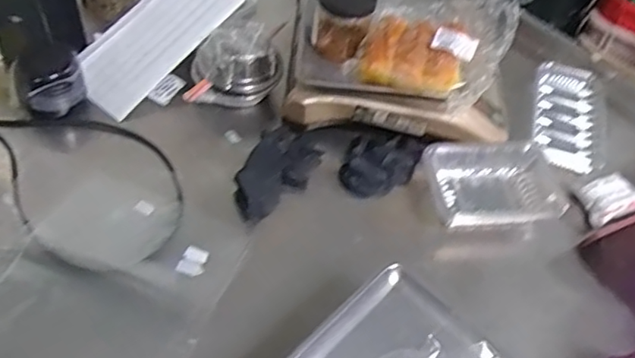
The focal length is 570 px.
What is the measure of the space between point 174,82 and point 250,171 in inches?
8.82

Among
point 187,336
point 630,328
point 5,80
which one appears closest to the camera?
point 187,336

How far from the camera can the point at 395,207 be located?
0.832m

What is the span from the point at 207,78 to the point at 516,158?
1.543 ft

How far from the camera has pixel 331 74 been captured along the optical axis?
0.831m

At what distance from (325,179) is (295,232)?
10.1 cm

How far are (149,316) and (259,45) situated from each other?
16.96 inches

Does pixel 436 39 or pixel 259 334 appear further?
pixel 436 39

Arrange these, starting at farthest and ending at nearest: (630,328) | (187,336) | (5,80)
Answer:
1. (5,80)
2. (630,328)
3. (187,336)

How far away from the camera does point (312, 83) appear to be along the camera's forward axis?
2.624ft

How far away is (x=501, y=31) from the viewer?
2.582 ft

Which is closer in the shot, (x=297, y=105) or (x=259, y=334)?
(x=259, y=334)

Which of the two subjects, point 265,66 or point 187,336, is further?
point 265,66

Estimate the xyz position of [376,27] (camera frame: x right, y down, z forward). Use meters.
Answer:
(0.083, -0.212, 0.811)

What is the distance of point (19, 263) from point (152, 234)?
0.162 m

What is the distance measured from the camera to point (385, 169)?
82.3cm

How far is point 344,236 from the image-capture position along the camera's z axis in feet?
2.597

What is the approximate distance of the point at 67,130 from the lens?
32.99 inches

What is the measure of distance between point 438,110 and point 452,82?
0.072 metres

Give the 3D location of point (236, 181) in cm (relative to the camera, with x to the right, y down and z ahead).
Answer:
(-11.3, 0.3, 78.3)

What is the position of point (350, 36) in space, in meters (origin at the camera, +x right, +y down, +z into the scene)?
(0.047, -0.201, 0.819)

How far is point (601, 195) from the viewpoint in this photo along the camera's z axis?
830 mm

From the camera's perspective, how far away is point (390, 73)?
78.8cm
